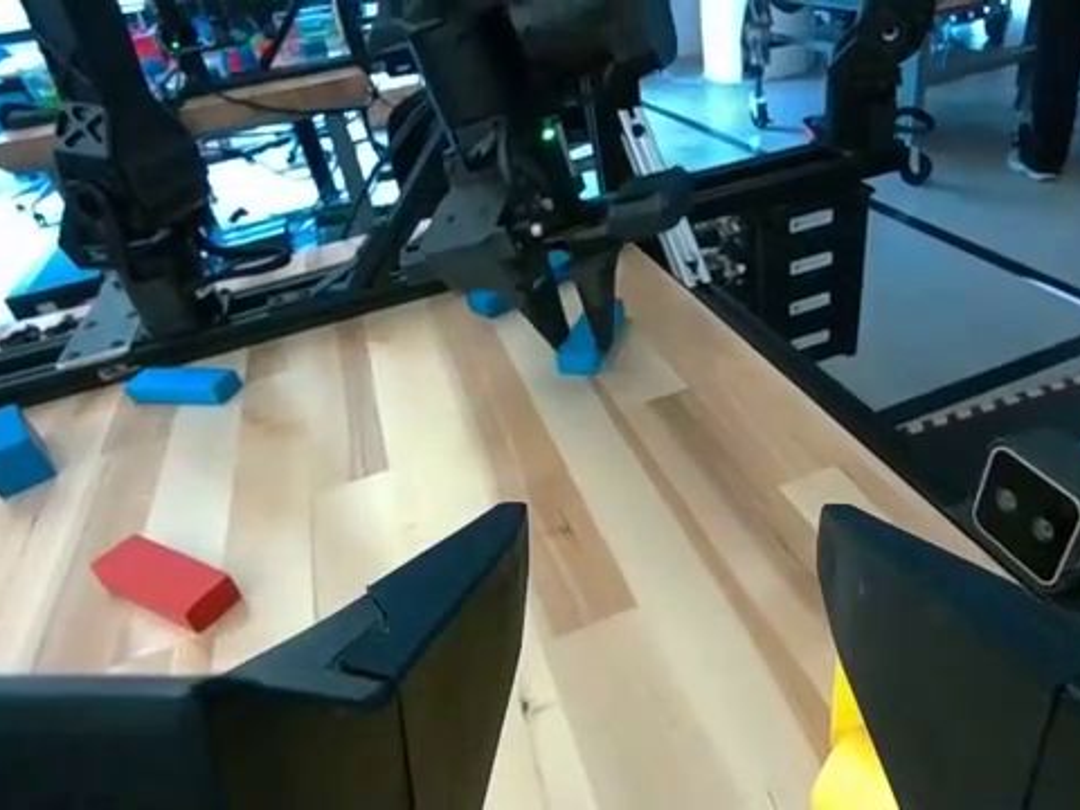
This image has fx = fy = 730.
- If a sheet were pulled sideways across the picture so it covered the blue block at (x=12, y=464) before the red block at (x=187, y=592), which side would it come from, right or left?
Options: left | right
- left
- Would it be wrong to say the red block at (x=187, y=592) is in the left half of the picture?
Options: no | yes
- no
